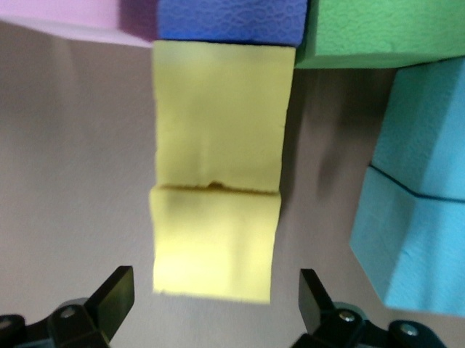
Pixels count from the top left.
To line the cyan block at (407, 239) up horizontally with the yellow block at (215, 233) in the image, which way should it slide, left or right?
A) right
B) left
B
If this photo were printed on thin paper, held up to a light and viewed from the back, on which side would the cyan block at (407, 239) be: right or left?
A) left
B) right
A
